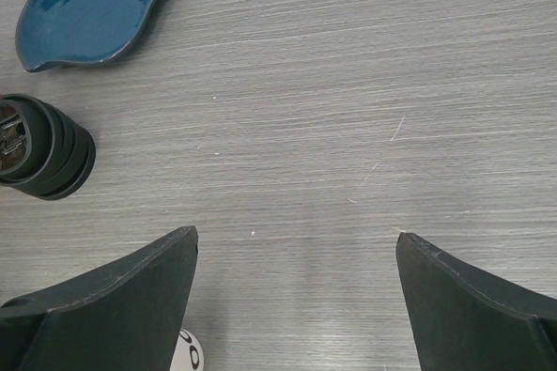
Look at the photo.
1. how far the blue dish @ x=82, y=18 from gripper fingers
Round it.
~45 centimetres
